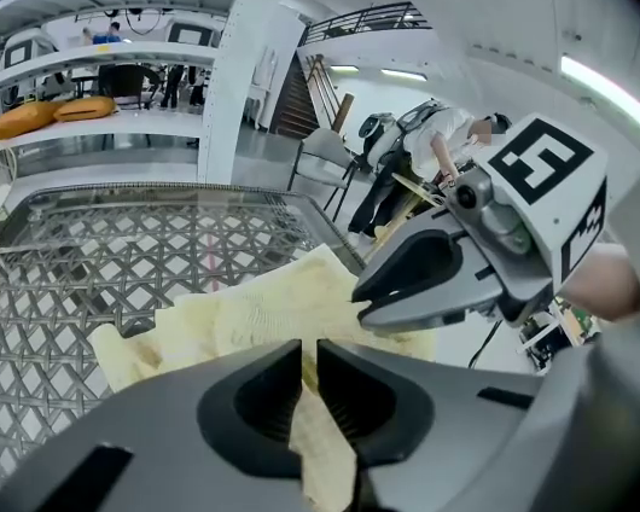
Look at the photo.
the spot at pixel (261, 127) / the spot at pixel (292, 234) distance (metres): 3.75
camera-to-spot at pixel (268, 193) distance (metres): 0.38
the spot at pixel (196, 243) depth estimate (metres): 0.21
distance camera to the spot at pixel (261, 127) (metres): 2.96
